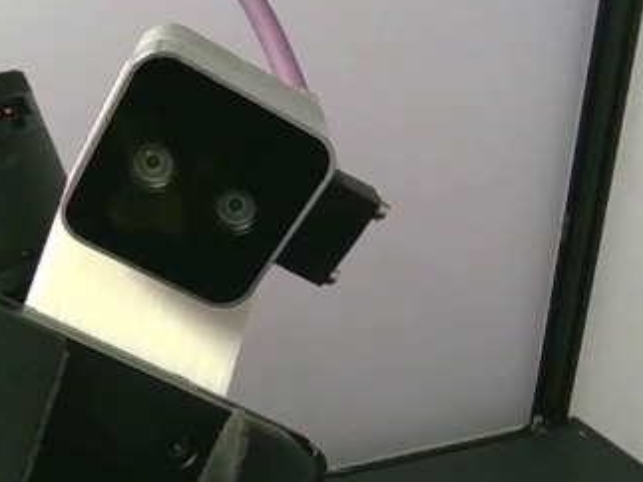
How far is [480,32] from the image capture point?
2.774 ft

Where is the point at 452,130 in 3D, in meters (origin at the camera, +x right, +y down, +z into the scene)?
(0.121, -0.103, 0.865)

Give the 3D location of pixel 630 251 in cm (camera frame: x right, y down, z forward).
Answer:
(30.2, 1.4, 91.6)

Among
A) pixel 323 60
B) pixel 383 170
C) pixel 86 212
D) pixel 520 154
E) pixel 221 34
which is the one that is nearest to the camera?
pixel 86 212

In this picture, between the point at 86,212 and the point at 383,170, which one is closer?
the point at 86,212

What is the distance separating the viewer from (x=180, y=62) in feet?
0.528

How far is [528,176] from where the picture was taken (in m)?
0.925

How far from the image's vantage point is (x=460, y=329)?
3.107 feet

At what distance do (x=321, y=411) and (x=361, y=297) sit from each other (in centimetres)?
12.7

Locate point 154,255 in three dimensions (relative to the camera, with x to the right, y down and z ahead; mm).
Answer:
(-34, 3, 173)

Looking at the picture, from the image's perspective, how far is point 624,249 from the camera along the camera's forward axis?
923mm

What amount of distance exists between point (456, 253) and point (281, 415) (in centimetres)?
24.3

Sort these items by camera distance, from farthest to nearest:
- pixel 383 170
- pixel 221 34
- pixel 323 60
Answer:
pixel 383 170
pixel 323 60
pixel 221 34

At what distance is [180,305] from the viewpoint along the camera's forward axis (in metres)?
0.175

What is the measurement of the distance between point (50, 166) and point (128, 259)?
0.277 ft

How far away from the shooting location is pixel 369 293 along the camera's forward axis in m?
0.878

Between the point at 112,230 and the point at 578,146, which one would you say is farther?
the point at 578,146

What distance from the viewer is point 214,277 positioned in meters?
0.177

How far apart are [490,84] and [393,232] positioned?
16.4 centimetres

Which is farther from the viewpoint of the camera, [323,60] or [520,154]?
[520,154]

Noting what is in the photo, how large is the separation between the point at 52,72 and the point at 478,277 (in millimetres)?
487

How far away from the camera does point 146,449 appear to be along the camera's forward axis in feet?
0.496

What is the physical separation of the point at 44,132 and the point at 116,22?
1.549ft
